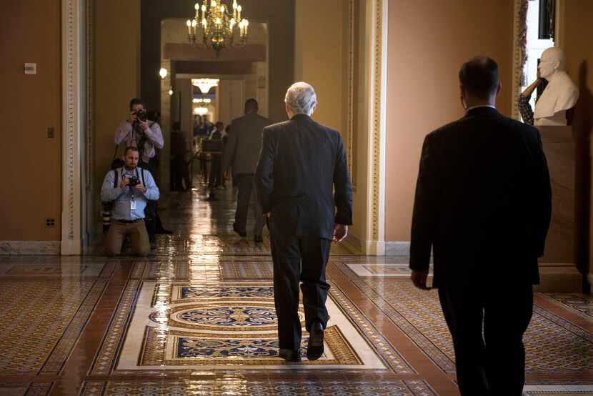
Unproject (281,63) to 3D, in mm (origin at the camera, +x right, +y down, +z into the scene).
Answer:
(-286, -2614, 17391)

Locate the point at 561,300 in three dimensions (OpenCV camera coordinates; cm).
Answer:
(208, 81, 700)

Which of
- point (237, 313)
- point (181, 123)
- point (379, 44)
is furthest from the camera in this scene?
point (181, 123)

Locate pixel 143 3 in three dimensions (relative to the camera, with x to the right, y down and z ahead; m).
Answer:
(-2.85, -3.63, 16.67)

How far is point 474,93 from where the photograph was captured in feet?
10.9

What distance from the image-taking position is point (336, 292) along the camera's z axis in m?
7.24

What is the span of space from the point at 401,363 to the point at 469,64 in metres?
2.17

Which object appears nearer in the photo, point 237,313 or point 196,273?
point 237,313

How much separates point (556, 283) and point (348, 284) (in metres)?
1.72

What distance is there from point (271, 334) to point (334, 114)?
234 inches

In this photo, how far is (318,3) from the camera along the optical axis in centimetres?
1141

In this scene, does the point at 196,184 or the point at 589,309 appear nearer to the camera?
the point at 589,309

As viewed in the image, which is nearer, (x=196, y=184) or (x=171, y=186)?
(x=171, y=186)

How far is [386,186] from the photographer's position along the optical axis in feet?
31.1

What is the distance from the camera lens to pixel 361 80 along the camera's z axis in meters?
9.90

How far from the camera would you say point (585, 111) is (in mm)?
7469

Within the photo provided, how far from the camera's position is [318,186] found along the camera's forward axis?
4.80 m

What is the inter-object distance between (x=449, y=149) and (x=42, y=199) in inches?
260

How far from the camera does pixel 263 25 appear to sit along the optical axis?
19781 mm

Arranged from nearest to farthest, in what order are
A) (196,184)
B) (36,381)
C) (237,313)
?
(36,381) → (237,313) → (196,184)

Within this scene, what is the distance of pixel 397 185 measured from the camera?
9.50 m

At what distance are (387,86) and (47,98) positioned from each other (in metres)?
3.51

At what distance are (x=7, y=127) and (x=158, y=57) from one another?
809 cm
